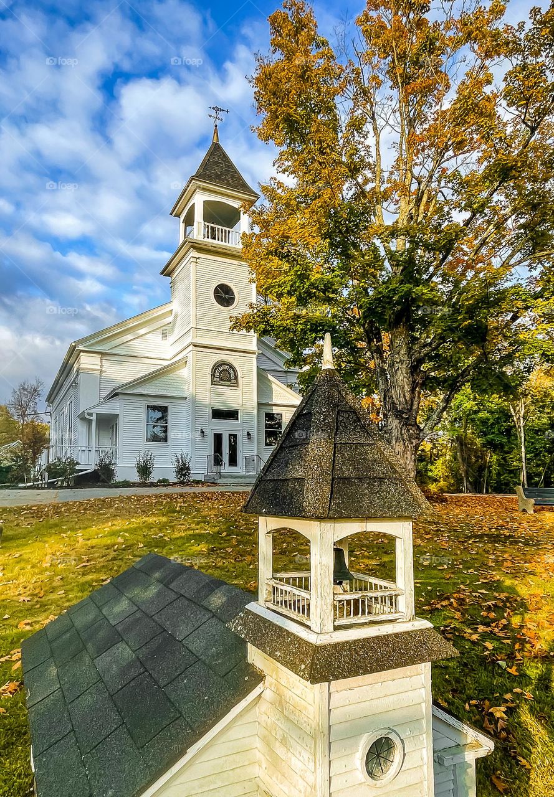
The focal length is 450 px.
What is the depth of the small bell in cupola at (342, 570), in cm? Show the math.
Opposite edges: (342, 548), (342, 593)
Actual size ≈ 32.0 cm
Apparent size = 593 − 548 = 45 px
Depth = focal length × actual size ÷ apparent size = 450 × 32.0 ÷ 45 = 320.0 cm
